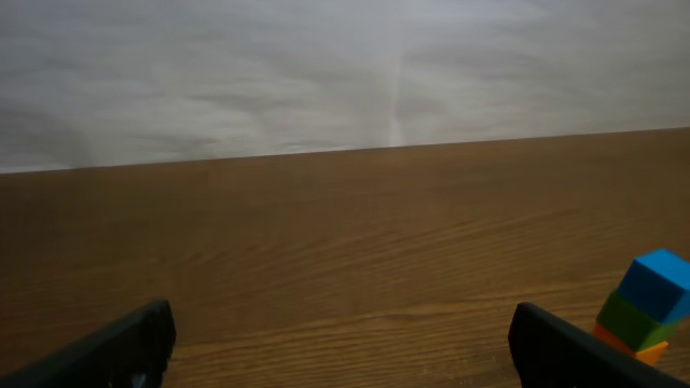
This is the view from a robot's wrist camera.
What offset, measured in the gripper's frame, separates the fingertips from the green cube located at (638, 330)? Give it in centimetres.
18.2 cm to the right, 9.4 cm down and 8.7 cm forward to get there.
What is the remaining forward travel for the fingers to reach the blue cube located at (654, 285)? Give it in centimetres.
Around 9.3 cm to go.
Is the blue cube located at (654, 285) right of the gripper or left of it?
I'd say right.
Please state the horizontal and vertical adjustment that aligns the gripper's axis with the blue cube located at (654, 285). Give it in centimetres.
The in-plane displacement from the gripper axis to the blue cube located at (654, 285) amounts to 18.3 cm to the right and 6.3 cm down.
